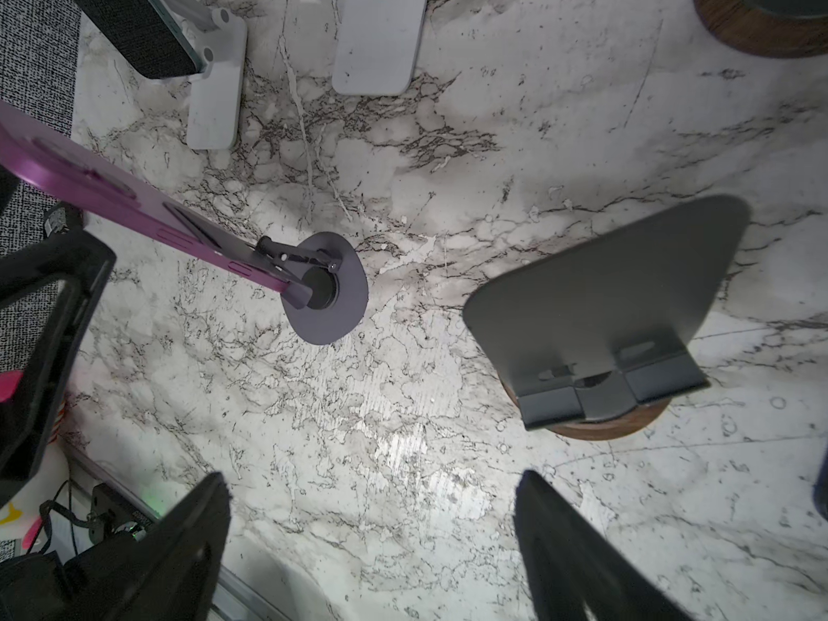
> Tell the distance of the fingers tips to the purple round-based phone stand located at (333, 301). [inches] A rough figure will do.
about 8 inches
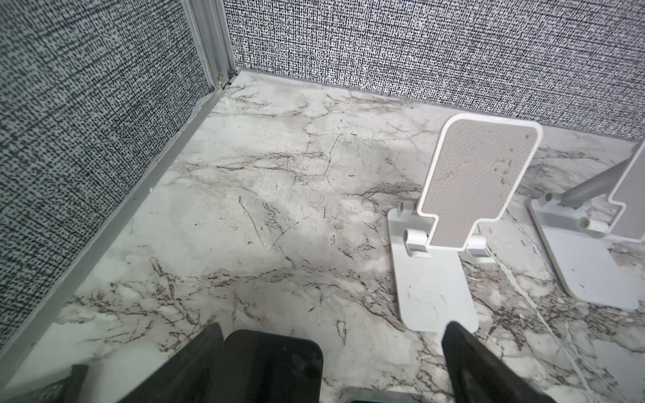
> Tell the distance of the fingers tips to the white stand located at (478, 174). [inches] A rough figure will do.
about 5 inches
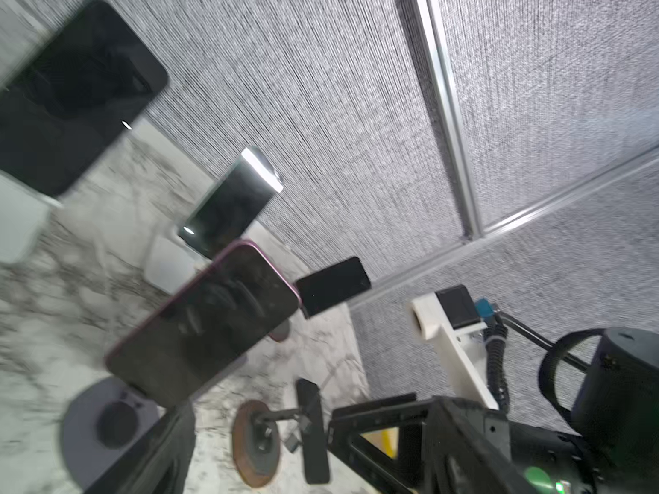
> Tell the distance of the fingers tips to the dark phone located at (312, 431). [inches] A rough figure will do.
about 17 inches
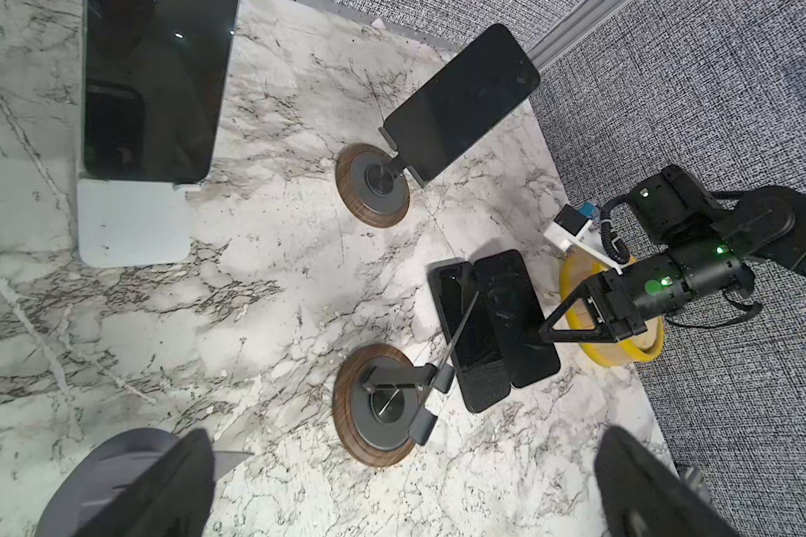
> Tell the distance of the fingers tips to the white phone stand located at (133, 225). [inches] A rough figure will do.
about 11 inches
